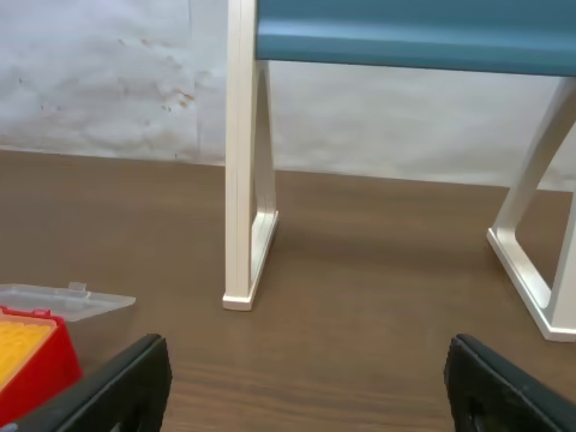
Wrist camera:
The real-world distance between point (114, 19) and point (47, 33) is approximately 4.4 inches.
The real-world distance between point (550, 280) and point (282, 271) is approximately 11.2 inches.
The real-world distance between point (153, 288) and point (539, 162) is approximately 15.8 inches.
